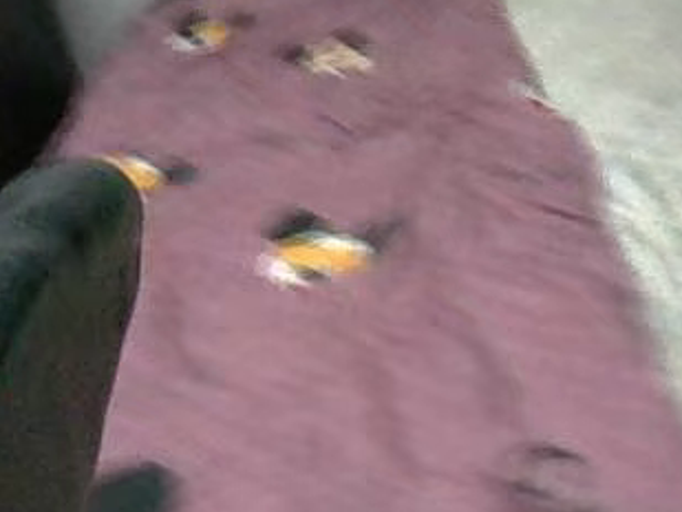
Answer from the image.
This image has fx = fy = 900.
Of point x=588, y=124 and point x=263, y=329, the camera is farther from point x=588, y=124.
Point x=98, y=118 has a depth from the camera of 1.154 m.
The distance between the lens and point x=243, y=424 is 0.647 m.
The z-distance from the camera to point x=341, y=424 is 0.619 m.
